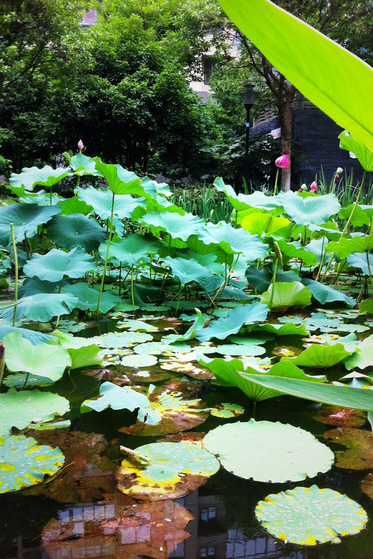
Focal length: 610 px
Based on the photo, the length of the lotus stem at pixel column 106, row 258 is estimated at 0.85 m.
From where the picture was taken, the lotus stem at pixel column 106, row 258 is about 4.07 m away.
